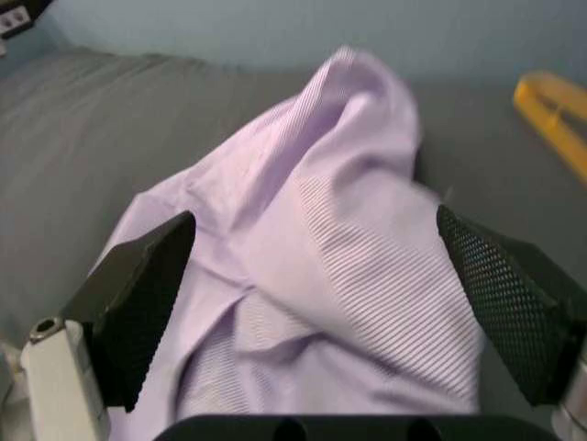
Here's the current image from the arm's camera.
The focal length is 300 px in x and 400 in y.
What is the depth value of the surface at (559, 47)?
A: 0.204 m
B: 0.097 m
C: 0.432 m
C
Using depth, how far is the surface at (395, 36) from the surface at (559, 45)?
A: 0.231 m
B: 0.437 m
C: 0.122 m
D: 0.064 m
A
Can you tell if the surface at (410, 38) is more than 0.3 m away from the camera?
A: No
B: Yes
B
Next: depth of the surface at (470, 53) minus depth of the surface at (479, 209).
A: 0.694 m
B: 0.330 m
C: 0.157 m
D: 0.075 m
C
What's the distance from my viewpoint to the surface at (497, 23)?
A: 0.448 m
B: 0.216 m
A
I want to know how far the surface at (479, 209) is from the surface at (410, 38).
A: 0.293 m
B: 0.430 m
A
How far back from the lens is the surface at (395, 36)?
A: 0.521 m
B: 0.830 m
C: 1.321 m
A
